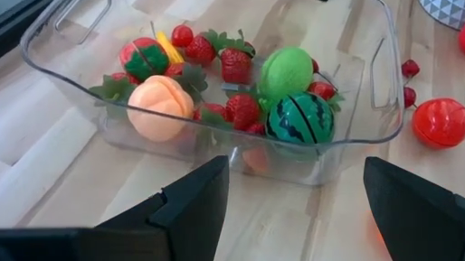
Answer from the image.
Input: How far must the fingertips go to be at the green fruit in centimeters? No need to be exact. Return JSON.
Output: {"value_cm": 19}
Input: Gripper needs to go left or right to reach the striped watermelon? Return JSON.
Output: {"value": "right"}
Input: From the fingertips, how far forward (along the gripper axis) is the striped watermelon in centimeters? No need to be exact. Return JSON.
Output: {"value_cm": 13}
